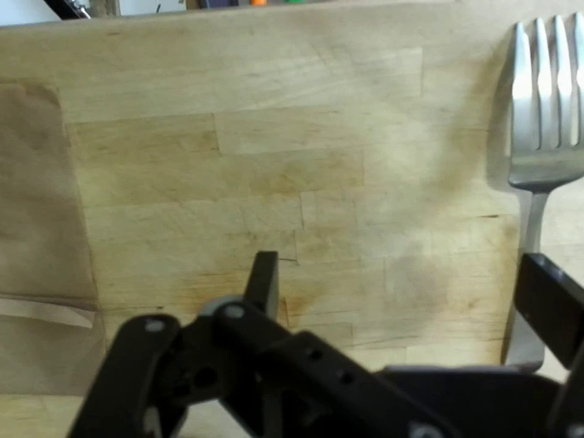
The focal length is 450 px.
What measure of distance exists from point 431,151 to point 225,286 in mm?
143

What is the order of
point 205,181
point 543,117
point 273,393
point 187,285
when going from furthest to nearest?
point 187,285 > point 205,181 > point 543,117 > point 273,393

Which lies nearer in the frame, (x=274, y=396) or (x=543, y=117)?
(x=274, y=396)

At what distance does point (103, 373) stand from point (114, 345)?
0.033 ft

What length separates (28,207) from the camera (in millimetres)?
252

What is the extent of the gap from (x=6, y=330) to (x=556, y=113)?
0.340m

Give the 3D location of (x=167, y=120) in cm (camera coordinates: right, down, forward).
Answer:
(-6.2, -5.0, 22.8)

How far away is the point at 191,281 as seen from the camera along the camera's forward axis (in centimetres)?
27.4

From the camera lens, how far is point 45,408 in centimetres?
32.8

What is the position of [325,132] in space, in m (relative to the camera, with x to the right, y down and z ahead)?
(0.017, -0.044, 0.228)

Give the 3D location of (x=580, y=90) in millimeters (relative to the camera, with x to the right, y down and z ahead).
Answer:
(133, -59, 200)

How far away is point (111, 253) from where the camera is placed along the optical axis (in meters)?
0.266

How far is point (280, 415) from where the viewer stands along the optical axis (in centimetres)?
9.9

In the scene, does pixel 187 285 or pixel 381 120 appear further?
pixel 187 285

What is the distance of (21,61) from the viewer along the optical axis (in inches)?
8.55

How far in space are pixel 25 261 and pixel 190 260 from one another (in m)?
0.096

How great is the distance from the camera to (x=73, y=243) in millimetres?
263

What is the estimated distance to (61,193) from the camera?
248 mm

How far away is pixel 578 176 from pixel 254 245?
17.4 cm

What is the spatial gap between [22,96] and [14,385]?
207mm

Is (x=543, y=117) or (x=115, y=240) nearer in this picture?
(x=543, y=117)

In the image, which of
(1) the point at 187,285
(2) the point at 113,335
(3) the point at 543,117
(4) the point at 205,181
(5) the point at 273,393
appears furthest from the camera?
(2) the point at 113,335

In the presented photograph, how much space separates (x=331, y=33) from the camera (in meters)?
0.207
